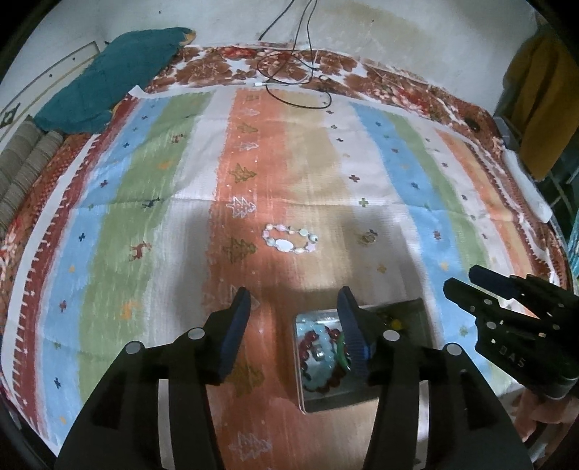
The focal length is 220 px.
the striped cloth at <145, 217> depth (from camera) (cm): 26.7
spatial distance the metal tin at <416, 307> to the striped cloth at <145, 217> (cm): 36.4
farther of the surface at <292, 379> and the surface at <269, 116>: surface at <269, 116>
proximity winner the surface at <325, 327> vs the surface at <190, 201>: surface at <325, 327>
the surface at <325, 327> ↔ the surface at <155, 280> distance (cm): 20.6
sensor-to-metal tin at <416, 307> distance (cm): 20.4
3D dist the surface at <190, 201> to the surface at <305, 357> (cm): 25.3
